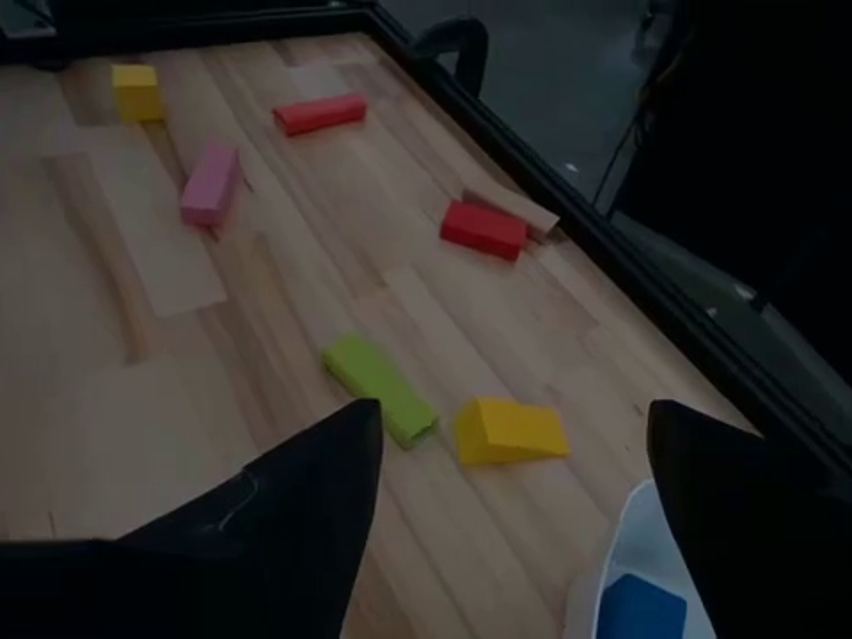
Which edge should a side-to-side scan start from, right or left, if the yellow block at pixel (x=508, y=432) is meant to come ahead of the green block at pixel (x=355, y=361)?
right
Shifting the yellow block at pixel (x=508, y=432) which way, left or right in the camera view, would widen the horizontal gap between it and the green block at pixel (x=355, y=361)?
right
If a waterline drawn on the image rose steadily from its bottom edge, which of the green block at pixel (x=355, y=361) or the red block at pixel (x=478, y=228) would it reach last?
the red block
If you cropped rows off the top of the photo one at a time, which of the red block at pixel (x=478, y=228) or the green block at pixel (x=355, y=361) would disappear first?
the red block
